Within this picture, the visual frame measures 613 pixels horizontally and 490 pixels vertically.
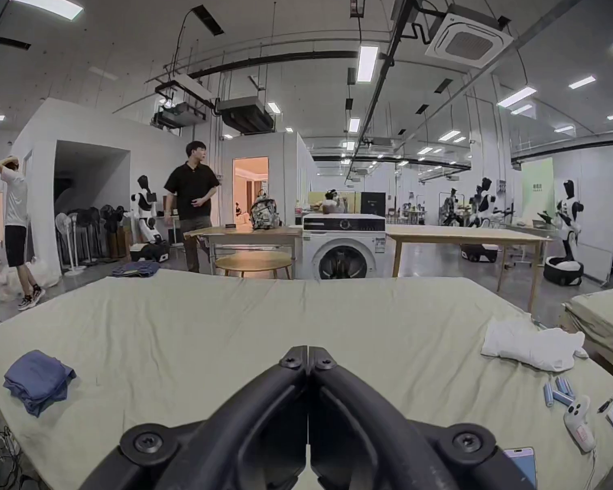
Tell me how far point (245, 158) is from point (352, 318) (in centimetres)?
674.0

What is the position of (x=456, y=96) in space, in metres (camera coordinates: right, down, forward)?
(4.248, -4.242, 4.747)

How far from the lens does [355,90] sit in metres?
6.92

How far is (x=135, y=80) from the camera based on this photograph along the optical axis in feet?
14.79

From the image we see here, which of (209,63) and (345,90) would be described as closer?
(209,63)

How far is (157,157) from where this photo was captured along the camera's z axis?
481.3cm

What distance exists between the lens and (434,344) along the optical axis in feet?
1.75

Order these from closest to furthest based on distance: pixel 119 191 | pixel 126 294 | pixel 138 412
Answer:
pixel 138 412
pixel 126 294
pixel 119 191

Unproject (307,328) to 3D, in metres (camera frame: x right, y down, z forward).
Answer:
(0.004, 0.252, 0.669)

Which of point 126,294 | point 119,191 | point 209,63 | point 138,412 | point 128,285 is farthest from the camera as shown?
point 209,63

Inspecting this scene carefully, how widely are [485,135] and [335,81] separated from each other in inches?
201.06

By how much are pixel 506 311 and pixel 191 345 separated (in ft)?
3.54

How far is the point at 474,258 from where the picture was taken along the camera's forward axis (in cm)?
347.3

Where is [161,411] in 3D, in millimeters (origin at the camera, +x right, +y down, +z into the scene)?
(-282, 323, 311)

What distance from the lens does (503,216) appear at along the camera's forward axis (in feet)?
10.66

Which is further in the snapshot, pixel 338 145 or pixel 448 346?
pixel 338 145

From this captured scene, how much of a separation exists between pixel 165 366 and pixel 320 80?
847.4 centimetres

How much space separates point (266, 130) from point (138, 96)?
14.549 feet

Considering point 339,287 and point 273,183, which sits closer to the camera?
point 339,287

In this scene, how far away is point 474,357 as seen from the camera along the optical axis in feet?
1.44

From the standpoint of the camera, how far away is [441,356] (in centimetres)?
47.9

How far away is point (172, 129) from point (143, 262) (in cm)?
629.8

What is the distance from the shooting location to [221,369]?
18.47 inches
